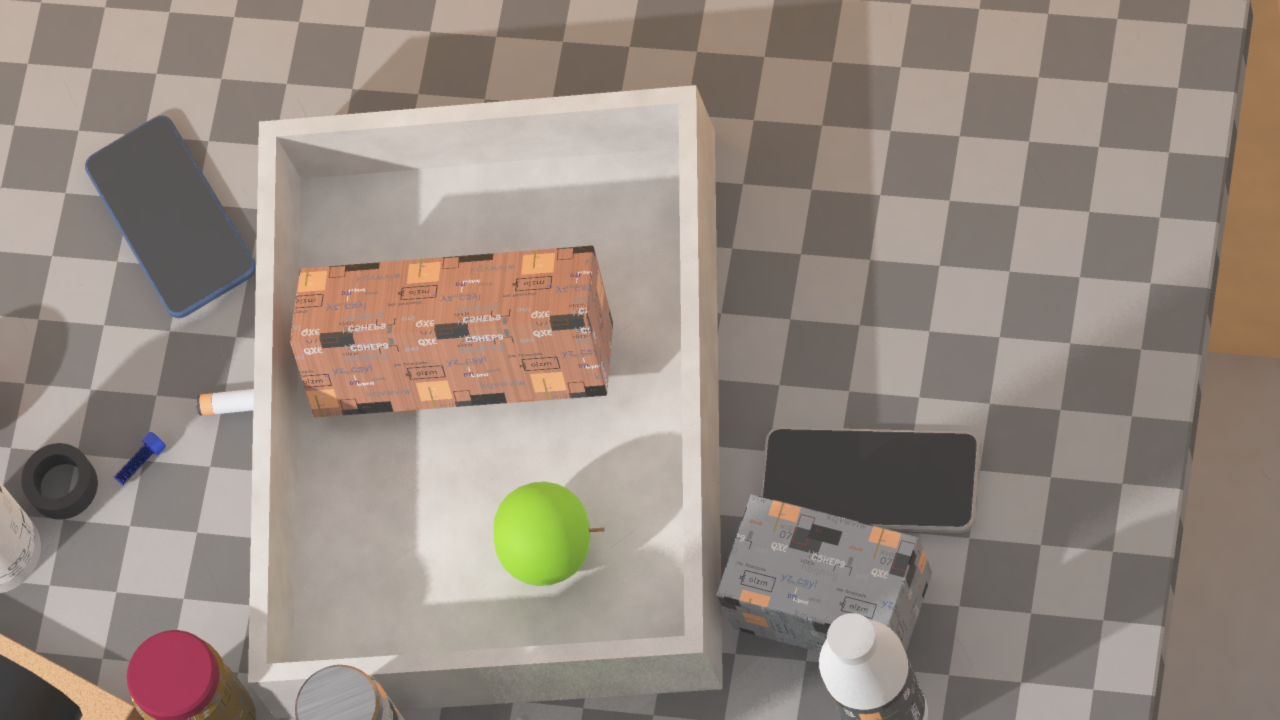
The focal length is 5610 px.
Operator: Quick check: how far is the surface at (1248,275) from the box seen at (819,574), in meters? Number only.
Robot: 0.82
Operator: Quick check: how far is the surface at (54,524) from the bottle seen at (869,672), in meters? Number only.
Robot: 0.62
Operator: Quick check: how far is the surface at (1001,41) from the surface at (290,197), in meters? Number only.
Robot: 0.49
